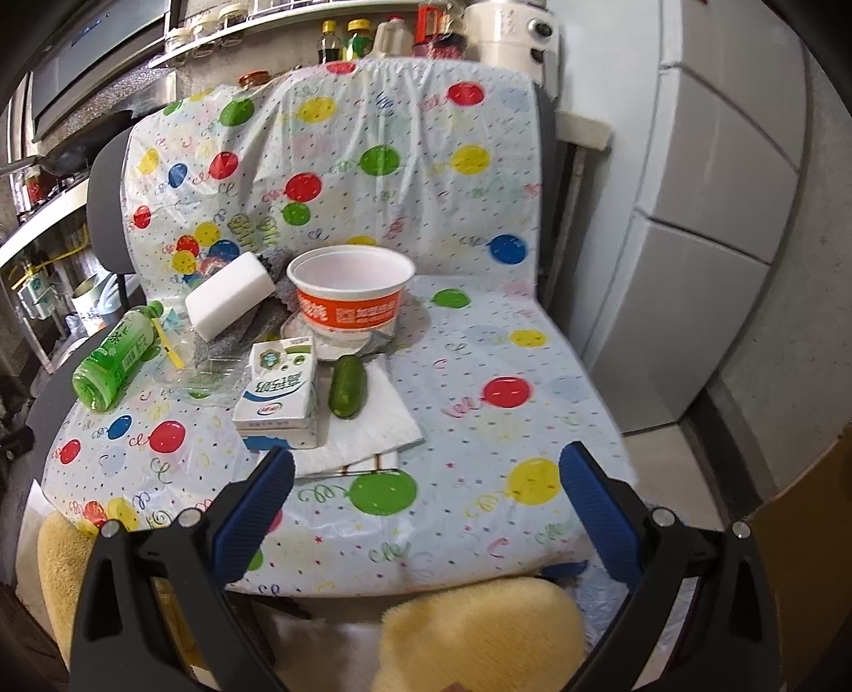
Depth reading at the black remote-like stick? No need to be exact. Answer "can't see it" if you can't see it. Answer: can't see it
Point to the white napkin, then give the depth in inches. Answer "can't see it" if you can't see it. Answer: (384, 426), 11 inches
Give a pixel on the white sponge block, and its distance along the optical axis in inches. Answer "can't see it" if you can't see it. Answer: (231, 300), 12 inches
Point to the grey cloth. Answer "can't see it" if you can't see it. Answer: (271, 314)
